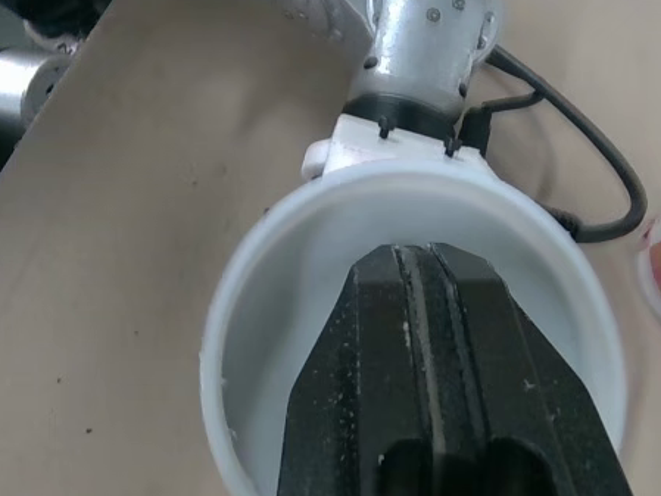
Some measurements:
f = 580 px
Which has more distance from the camera: the spot at (348, 228) or the spot at (75, 309)?
=> spot at (75, 309)
I'd like the distance from the camera to the spot at (124, 252). Give it in metres. Just the number.
=> 0.258
So how far away from us is the spot at (498, 30) in this picture? Give it in metres. Just the number.
=> 0.226
what is distance of the spot at (215, 431) to the camera
Give it in metres. Just the number.
=> 0.089
Please tell me whether the spot at (252, 486) or the spot at (5, 359) is farther from the camera.
=> spot at (5, 359)
Please compute the straight-line distance between the spot at (5, 359) and the spot at (498, 30). Give it in metres. Just the number.
=> 0.238
